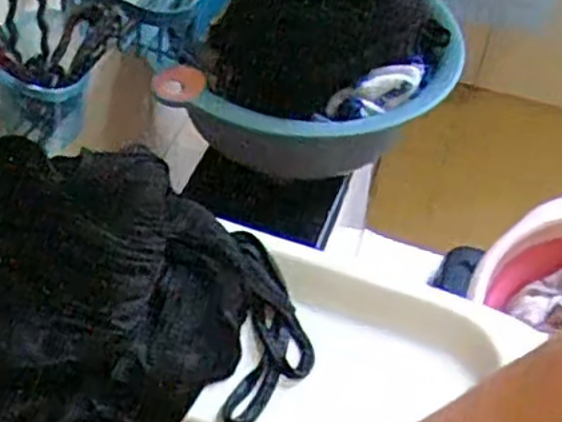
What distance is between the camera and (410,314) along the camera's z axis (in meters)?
0.548

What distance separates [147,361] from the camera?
0.509 metres

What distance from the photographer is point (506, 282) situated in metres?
0.939

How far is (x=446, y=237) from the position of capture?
2114mm

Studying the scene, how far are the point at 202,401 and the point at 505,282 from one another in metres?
0.534

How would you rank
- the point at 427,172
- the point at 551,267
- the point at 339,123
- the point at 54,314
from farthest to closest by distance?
the point at 427,172 > the point at 551,267 > the point at 339,123 > the point at 54,314

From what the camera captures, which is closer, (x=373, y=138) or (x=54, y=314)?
(x=54, y=314)

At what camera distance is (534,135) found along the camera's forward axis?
1927 mm

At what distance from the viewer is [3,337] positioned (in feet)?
1.596

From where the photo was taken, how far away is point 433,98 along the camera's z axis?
715 mm

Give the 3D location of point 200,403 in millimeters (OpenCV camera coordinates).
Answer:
(-53, 126, 510)

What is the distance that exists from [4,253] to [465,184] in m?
1.646

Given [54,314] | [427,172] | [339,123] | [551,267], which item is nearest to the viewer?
[54,314]

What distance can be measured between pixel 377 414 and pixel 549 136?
60.44 inches

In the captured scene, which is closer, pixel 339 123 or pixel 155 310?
pixel 155 310

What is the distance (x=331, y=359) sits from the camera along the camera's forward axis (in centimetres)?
55.6

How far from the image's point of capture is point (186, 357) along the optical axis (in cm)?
51.6

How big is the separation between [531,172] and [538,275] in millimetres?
1112

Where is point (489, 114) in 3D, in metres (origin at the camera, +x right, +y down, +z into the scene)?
(0.489, -0.230, 1.846)

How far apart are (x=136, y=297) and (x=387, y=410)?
190 millimetres

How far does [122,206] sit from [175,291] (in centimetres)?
6.9

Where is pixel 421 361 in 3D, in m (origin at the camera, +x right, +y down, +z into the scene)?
(0.095, 0.102, 0.542)

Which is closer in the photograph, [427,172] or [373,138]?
[373,138]
